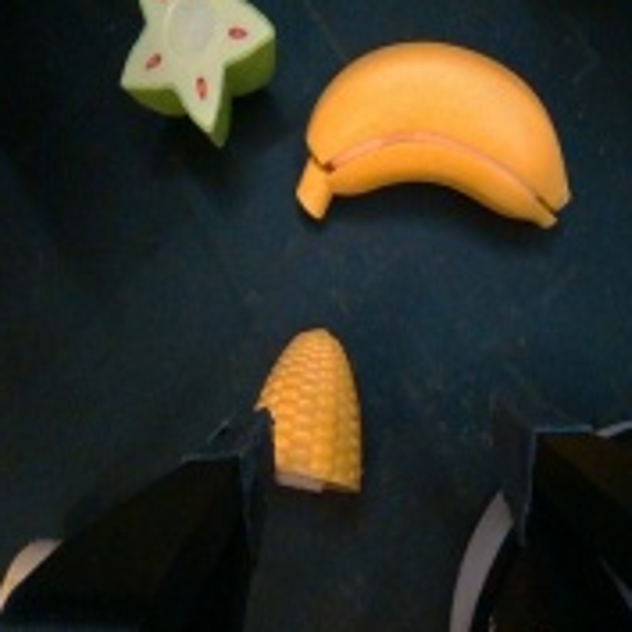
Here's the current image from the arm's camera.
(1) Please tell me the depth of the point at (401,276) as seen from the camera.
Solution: 20.5 cm
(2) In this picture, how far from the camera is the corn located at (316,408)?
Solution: 17.3 cm
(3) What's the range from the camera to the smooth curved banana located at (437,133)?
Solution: 18.3 cm
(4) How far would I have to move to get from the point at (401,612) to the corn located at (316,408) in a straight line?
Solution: 6.7 cm
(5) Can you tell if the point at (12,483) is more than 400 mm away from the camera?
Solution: no
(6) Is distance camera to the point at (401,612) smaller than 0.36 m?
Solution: yes
